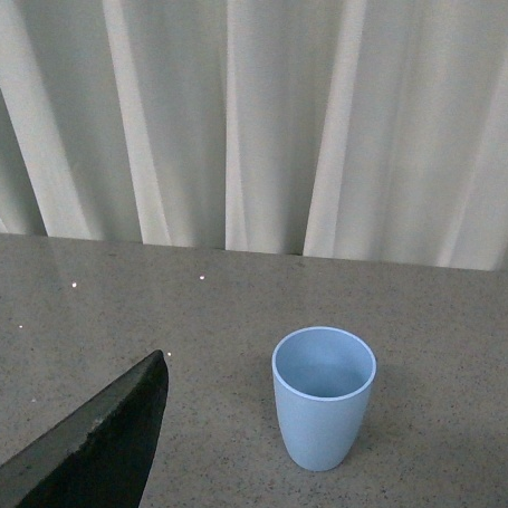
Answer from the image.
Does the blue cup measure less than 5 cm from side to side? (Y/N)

N.

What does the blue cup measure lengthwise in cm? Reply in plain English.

The longest visible dimension of the blue cup is 11.7 cm.

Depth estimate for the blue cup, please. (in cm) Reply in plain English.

The blue cup appears at a camera distance of 38.4 cm.

